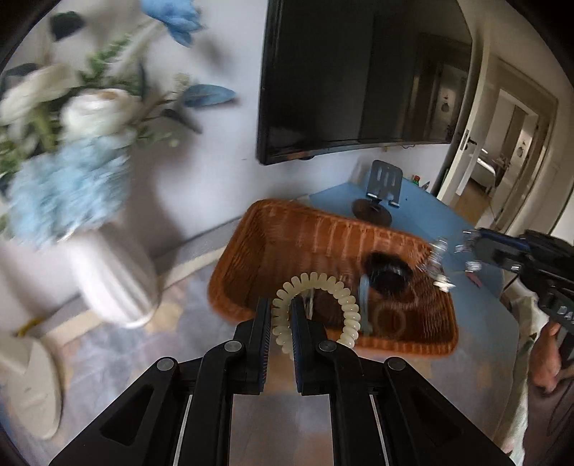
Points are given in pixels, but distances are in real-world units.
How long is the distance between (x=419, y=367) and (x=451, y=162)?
5.447 ft

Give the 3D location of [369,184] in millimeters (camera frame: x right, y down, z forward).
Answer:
(167, -115, 391)

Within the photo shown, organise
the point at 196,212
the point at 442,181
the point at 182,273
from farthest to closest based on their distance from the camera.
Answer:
1. the point at 442,181
2. the point at 196,212
3. the point at 182,273

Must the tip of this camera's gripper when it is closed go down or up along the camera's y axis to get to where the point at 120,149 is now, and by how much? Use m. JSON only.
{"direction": "up", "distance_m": 0.096}

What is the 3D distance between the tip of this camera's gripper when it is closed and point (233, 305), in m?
0.08

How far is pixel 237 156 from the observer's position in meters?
0.29

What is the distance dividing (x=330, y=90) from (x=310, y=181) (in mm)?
249

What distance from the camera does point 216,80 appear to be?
19.6cm

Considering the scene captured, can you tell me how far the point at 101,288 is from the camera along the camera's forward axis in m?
0.15

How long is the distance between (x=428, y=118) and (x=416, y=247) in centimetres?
35.6

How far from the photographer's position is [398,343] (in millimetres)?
179

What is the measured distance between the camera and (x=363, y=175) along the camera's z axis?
1.810ft

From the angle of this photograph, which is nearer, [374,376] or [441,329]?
[374,376]

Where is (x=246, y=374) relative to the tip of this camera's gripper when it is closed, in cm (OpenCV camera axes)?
(-1.2, 1.1, -6.3)

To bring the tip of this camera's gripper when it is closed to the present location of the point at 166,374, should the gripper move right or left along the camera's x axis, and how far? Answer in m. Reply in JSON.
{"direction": "left", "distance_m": 0.039}

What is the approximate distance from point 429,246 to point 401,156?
517mm

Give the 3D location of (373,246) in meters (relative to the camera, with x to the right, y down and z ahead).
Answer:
(0.138, 0.003, 0.315)

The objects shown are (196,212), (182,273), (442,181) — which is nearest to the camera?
(182,273)

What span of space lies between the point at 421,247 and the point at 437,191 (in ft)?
5.14

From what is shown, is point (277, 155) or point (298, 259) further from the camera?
point (298, 259)

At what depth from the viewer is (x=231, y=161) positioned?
291mm

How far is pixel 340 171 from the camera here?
47.7 centimetres

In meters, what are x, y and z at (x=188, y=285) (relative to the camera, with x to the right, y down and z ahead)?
(-0.123, 0.054, 0.268)

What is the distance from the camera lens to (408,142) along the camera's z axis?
1.244 feet

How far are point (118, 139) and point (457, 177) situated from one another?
206.1 centimetres

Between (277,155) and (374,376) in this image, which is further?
(277,155)

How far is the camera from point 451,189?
142.3 centimetres
